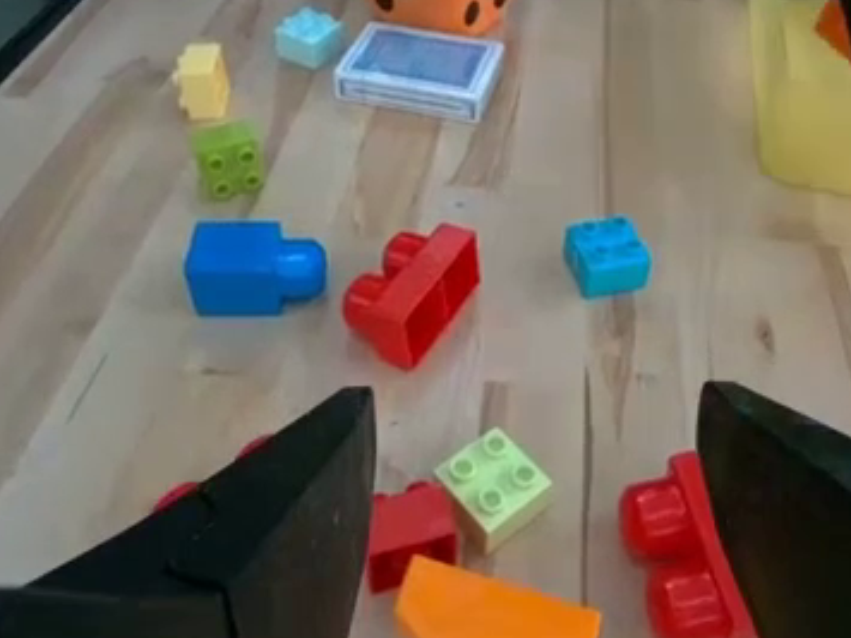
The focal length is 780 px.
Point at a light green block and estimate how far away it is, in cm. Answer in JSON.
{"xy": [497, 483], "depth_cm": 28.4}
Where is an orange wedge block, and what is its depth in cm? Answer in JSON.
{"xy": [497, 636], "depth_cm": 23.4}
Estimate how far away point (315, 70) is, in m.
0.501
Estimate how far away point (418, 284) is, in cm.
33.3
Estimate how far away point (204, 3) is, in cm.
55.9
